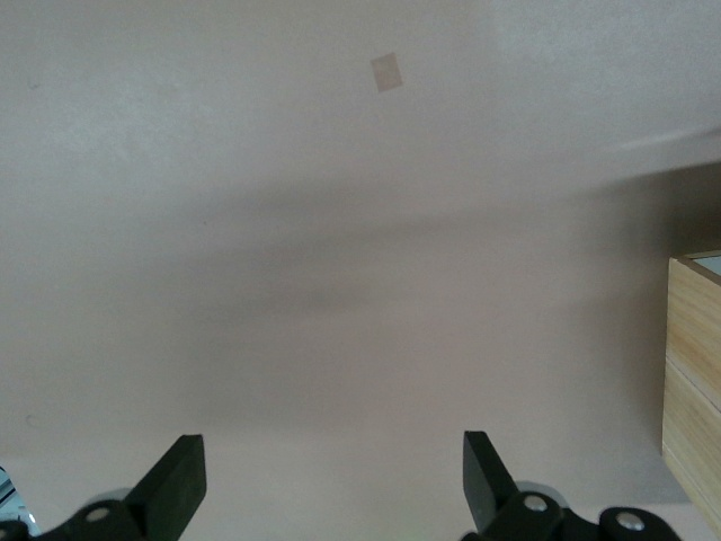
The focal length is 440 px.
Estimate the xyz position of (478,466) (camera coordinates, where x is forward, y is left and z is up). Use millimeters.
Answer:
(127, -33, -56)

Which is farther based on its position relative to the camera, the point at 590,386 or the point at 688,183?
the point at 590,386

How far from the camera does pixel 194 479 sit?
142 millimetres

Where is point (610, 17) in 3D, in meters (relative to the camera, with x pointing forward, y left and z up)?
(0.371, -0.211, 0.221)

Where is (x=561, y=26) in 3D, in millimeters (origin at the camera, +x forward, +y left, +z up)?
(379, -173, 218)

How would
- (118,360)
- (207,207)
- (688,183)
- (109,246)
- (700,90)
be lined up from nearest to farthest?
(700,90) → (688,183) → (207,207) → (109,246) → (118,360)

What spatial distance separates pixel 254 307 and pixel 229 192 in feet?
0.451

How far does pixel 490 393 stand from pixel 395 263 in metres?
0.197

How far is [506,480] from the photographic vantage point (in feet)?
0.381

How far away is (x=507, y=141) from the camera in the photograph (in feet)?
1.370

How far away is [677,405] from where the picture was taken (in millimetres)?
458

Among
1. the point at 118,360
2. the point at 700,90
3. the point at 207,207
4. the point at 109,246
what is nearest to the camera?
the point at 700,90

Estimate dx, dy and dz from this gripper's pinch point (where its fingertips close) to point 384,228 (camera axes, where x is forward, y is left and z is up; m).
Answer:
(0.301, -0.032, 0.112)

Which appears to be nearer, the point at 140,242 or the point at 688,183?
the point at 688,183

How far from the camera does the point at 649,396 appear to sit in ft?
1.612

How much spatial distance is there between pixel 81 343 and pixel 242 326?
0.772 feet

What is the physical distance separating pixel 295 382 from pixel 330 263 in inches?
6.66

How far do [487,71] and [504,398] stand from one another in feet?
1.174

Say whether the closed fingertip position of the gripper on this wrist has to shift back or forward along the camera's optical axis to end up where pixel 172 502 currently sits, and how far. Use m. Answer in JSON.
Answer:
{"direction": "back", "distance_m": 0.039}

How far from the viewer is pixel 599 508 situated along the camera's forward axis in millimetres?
555

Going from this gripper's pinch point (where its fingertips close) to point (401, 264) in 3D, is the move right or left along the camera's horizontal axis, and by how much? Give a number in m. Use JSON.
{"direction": "right", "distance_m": 0.051}

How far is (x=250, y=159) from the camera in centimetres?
45.8

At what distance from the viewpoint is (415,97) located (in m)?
0.415

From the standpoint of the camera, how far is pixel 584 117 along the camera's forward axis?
40.1 cm

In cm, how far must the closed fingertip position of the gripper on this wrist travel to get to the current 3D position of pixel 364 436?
42.8

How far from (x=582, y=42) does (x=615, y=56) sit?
0.032 metres

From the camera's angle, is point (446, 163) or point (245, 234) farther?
point (245, 234)
